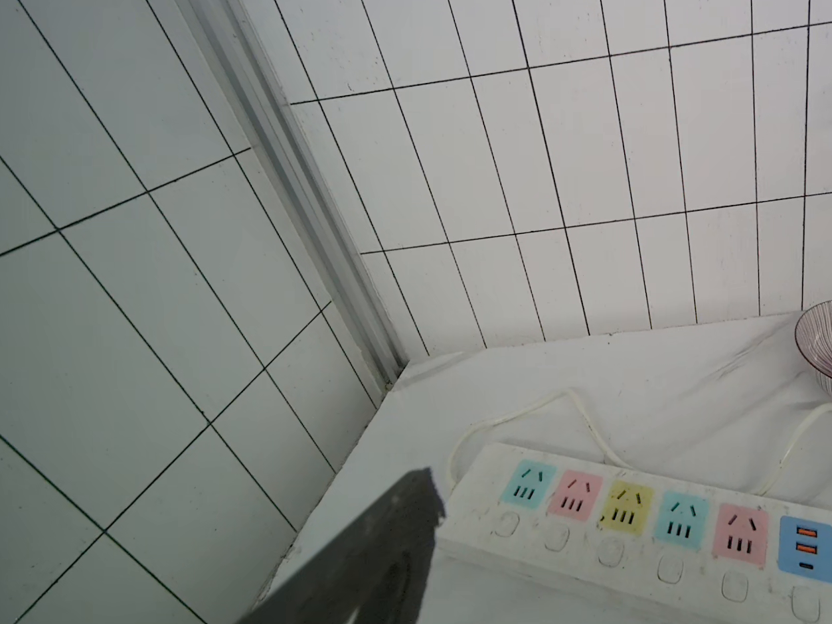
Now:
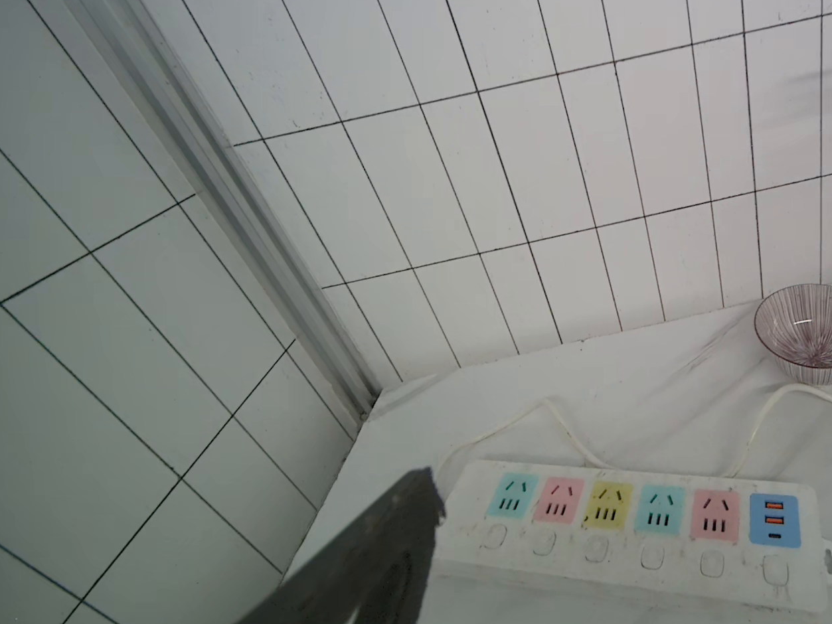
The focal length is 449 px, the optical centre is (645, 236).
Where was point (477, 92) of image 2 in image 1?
[528, 69]
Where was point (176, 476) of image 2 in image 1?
[206, 421]
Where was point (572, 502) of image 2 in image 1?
[588, 499]
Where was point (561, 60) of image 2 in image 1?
[614, 42]
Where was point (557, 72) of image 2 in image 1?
[609, 54]
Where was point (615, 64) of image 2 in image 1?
[669, 50]
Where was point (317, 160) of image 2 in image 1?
[367, 125]
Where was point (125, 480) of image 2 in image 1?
[158, 417]
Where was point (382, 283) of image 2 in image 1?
[418, 254]
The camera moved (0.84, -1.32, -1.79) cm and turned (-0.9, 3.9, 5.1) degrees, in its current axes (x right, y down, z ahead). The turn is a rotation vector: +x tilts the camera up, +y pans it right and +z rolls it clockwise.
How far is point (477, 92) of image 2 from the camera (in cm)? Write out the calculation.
Same point in image 1: (528, 69)
Lens distortion: small, but non-square pixels can throw off triangulation
Depth: about 42.3 cm
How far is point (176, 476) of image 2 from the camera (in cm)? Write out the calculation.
Same point in image 1: (206, 421)
Lens distortion: small, but non-square pixels can throw off triangulation
Depth: about 36.3 cm
